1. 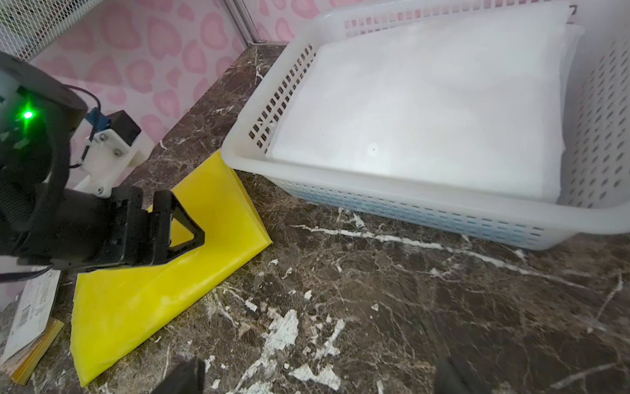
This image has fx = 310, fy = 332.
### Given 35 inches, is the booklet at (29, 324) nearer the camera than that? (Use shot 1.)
yes

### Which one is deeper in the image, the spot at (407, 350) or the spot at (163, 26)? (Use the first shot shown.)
the spot at (163, 26)

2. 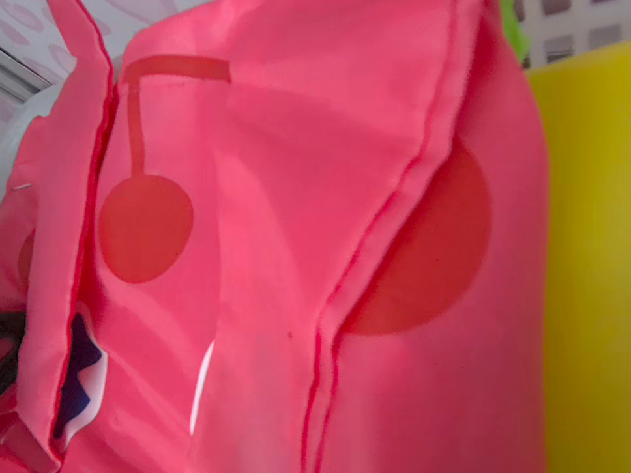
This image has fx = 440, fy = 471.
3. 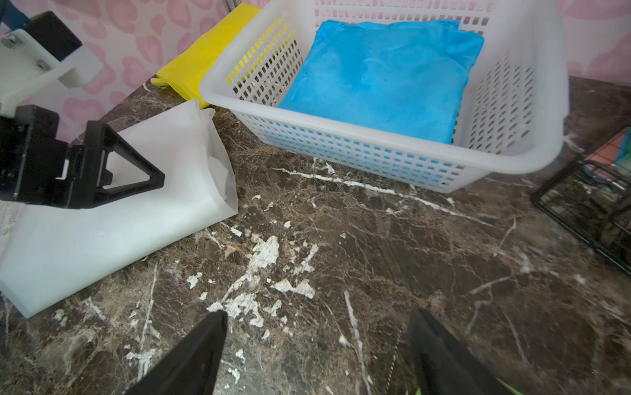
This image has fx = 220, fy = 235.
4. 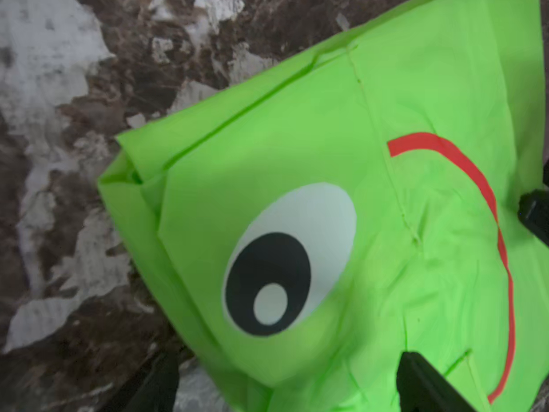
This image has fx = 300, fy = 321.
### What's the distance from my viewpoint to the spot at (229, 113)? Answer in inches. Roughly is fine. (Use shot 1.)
23 inches

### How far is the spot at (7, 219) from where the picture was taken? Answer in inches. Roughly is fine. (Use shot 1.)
8 inches

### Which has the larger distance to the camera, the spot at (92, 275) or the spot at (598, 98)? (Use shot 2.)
the spot at (92, 275)

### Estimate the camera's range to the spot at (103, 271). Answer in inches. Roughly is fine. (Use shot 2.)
6 inches

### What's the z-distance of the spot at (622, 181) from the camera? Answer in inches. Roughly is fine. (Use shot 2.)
3 inches

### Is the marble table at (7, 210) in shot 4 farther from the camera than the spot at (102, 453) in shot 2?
no

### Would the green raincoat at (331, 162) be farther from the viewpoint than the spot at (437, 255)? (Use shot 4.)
no

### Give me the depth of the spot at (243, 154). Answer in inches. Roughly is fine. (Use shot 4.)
4 inches

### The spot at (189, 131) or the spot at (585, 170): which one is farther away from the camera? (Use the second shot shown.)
the spot at (189, 131)

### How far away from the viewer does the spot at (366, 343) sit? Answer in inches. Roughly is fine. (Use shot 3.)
8 inches

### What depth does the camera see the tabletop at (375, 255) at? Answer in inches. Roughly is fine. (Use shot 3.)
10 inches

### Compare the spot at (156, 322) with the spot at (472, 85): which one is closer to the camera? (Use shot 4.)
the spot at (156, 322)

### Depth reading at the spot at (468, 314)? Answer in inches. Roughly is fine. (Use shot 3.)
8 inches

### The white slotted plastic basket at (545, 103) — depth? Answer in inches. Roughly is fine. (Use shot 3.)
7 inches

